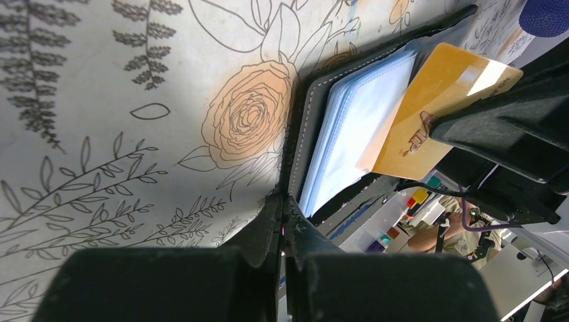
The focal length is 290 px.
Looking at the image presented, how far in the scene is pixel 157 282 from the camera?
0.03 m

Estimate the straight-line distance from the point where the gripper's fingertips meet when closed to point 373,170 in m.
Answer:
0.08

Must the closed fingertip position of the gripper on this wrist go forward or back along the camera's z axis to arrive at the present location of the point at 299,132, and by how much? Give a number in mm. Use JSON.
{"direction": "back", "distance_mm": 30}

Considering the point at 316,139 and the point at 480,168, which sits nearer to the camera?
the point at 316,139

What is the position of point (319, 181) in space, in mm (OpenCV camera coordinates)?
(17, 9, 147)

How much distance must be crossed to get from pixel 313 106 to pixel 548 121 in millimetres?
139

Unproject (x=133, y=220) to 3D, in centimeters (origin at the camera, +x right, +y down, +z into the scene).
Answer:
(-4.6, 1.7, 8.7)

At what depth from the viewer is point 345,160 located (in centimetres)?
15.6

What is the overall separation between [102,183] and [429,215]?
1529mm

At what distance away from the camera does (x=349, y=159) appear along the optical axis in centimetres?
15.9

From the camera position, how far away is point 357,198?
0.29 metres

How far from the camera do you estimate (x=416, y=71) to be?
6.24 inches

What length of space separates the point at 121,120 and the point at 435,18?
16.2cm

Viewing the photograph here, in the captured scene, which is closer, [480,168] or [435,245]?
[480,168]

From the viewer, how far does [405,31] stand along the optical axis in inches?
5.45

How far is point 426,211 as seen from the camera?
138.8 cm

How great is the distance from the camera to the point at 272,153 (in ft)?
0.40

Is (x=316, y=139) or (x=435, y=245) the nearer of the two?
(x=316, y=139)

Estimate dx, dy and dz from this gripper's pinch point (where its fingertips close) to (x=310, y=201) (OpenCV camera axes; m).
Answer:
(0.016, 0.002, 0.010)

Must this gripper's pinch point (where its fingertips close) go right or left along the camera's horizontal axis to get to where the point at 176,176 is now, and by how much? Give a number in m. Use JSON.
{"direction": "left", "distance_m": 0.032}

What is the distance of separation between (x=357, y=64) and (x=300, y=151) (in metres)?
0.04

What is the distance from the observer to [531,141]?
6.58 inches

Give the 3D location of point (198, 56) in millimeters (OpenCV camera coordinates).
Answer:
(-21, -26, 69)

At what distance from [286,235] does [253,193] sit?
42 millimetres

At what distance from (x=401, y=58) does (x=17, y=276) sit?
156 millimetres

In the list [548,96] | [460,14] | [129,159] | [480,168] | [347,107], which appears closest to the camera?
[129,159]

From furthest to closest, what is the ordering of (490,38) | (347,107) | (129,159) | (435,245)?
1. (435,245)
2. (490,38)
3. (347,107)
4. (129,159)
